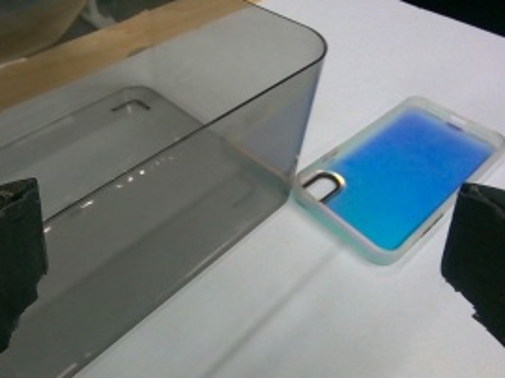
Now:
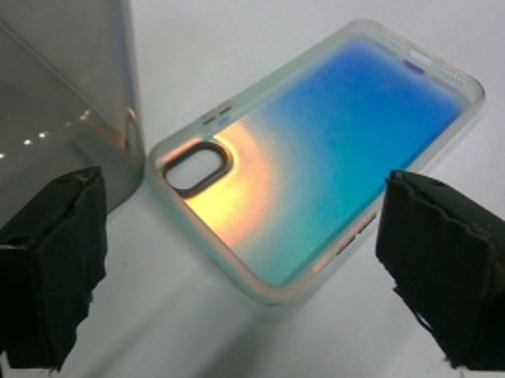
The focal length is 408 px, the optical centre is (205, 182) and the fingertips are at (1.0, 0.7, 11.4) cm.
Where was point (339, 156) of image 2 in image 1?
[413, 181]
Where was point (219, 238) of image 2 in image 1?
[345, 227]
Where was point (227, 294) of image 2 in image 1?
[354, 260]
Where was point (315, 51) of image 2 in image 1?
[385, 117]
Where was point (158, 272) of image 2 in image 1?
[309, 246]
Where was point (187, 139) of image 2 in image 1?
[314, 170]
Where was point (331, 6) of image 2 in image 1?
[391, 88]
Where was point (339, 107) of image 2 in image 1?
[407, 152]
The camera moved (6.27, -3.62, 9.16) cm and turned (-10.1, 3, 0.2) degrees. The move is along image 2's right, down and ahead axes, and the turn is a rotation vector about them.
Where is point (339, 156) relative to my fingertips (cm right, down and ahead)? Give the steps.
Same point in image 1: (413, 181)
Lens distortion: small
Without the rotation = (413, 181) rotated by (10.1, -3, -0.2) degrees = (390, 109)
Shift in x = 390 - 339 = 51 px
Pixels from centre = 390 - 205 = 185 px
Depth = (focal length · move right - pixels from centre · move ahead) / shift = (408 · 6.27 - 185 · 9.16) / 51 = (2558.16 - 1694.6) / 51 = 863.56 / 51 = 16.9 cm
Right of the camera = (x - centre x) · depth / focal length = (339 - 205) · 16.9 / 408 = 5.6 cm
Down from the camera = (y - centre y) · depth / focal length = (156 - 182) · 16.9 / 408 = -1.1 cm
From the fingertips = (right, down, depth) - fingertips = (5.6, -1.1, 16.9) - (1.0, 0.7, 11.4) = (4.6, -1.8, 5.5) cm
Between the fingers? no
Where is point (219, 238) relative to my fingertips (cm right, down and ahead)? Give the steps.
Same point in image 1: (345, 227)
Lens distortion: small
Without the rotation = (345, 227) rotated by (10.1, -3, -0.2) degrees = (321, 154)
Shift in x = 321 - 219 = 102 px
Pixels from centre = 321 - 205 = 116 px
Depth = (focal length · move right - pixels from centre · move ahead) / shift = (408 · 6.27 - 116 · 9.16) / 102 = (2558.16 - 1062.56) / 102 = 1495.6 / 102 = 14.7 cm
Right of the camera = (x - centre x) · depth / focal length = (219 - 205) · 14.7 / 408 = 0.5 cm
Down from the camera = (y - centre y) · depth / focal length = (238 - 182) · 14.7 / 408 = 2.0 cm
From the fingertips = (right, down, depth) - fingertips = (0.5, 2.0, 14.7) - (1.0, 0.7, 11.4) = (-0.5, 1.3, 3.3) cm
Between the fingers? no
